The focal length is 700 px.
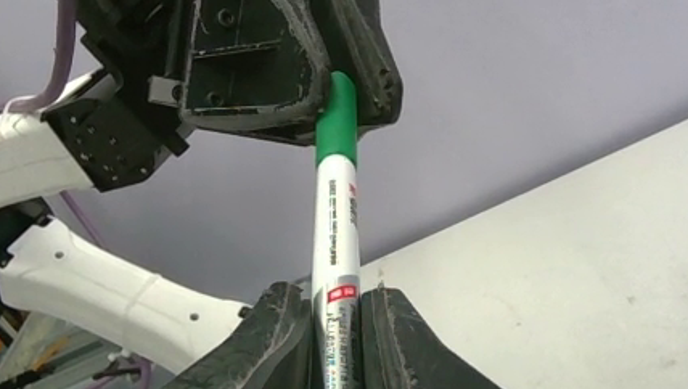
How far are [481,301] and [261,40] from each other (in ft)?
1.596

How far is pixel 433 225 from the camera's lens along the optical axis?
822 millimetres

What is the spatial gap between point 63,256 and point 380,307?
1.572 ft

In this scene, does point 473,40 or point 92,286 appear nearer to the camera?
point 92,286

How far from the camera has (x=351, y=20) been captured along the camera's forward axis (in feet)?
0.757

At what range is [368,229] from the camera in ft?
2.691

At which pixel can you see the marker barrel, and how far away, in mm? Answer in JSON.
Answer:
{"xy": [336, 232], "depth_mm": 156}

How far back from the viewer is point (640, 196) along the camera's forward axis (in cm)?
68.7

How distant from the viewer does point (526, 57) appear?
2.417ft

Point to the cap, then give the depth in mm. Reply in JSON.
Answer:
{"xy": [336, 119], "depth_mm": 194}

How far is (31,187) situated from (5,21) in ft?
0.979

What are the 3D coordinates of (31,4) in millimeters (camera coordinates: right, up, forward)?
(-299, 182, 672)

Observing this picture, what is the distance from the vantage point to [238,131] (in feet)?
0.802

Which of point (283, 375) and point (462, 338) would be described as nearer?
point (283, 375)

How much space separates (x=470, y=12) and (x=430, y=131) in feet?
0.436

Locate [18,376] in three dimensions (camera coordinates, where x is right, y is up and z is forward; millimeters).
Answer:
(-476, -267, 1013)

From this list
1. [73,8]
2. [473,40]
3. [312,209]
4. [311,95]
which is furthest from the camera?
[312,209]

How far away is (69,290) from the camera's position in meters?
0.534

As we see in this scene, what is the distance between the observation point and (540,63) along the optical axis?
741 millimetres
